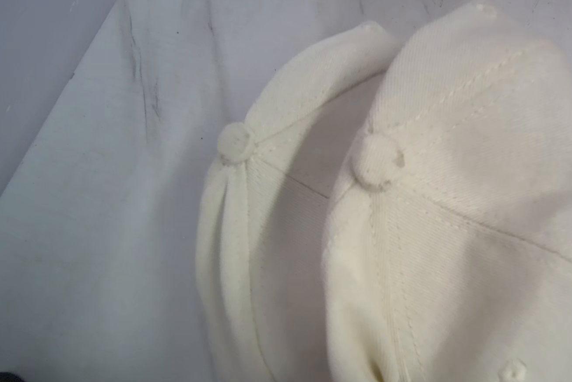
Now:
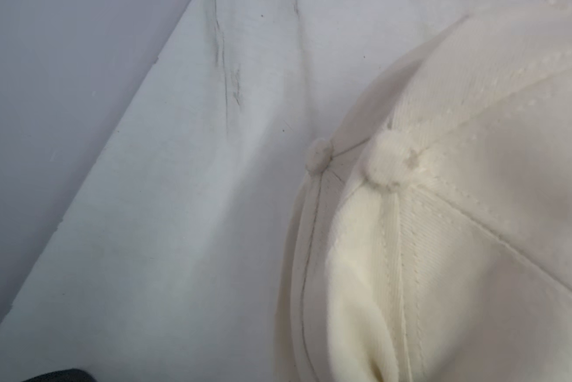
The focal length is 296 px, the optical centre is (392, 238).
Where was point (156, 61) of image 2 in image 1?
[72, 76]
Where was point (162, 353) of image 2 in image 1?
[91, 349]
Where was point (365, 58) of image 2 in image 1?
[276, 71]
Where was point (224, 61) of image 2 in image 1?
[142, 76]
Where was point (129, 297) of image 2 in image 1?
[55, 300]
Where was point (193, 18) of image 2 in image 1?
[109, 35]
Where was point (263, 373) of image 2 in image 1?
[189, 355]
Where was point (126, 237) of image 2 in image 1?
[50, 245]
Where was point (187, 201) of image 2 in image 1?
[110, 208]
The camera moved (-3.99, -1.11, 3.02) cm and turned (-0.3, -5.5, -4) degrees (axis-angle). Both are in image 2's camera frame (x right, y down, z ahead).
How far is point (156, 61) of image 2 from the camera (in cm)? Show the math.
Match in image 1: (72, 76)
Lens distortion: small, but non-square pixels can throw off triangulation
Depth by eye ≈ 21.1 cm
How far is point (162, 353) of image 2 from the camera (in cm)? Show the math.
Match in image 1: (91, 349)
Lens distortion: small, but non-square pixels can throw off triangulation
Depth by eye ≈ 17.0 cm
